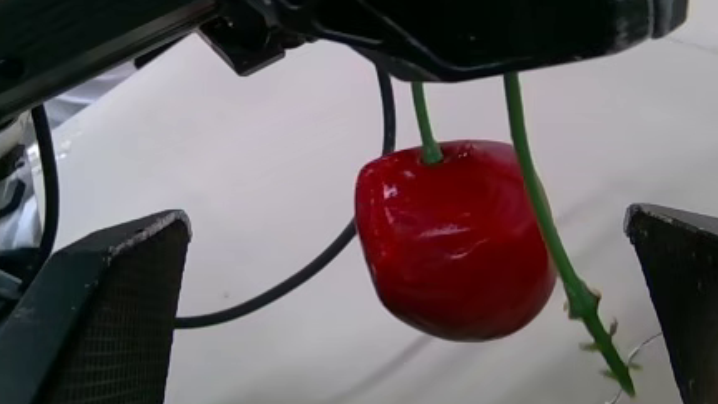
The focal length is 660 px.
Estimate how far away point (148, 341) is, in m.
0.081
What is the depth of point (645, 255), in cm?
9.9
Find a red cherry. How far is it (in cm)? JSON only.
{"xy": [459, 263], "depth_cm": 9.0}
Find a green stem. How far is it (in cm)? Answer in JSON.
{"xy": [429, 150], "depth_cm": 10.0}
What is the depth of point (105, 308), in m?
0.069
